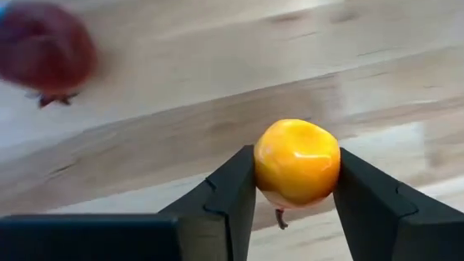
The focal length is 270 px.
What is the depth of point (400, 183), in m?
0.072
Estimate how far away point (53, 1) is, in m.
0.163
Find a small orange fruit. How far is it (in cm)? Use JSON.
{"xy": [295, 163], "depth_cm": 8.0}
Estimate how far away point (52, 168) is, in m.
0.165
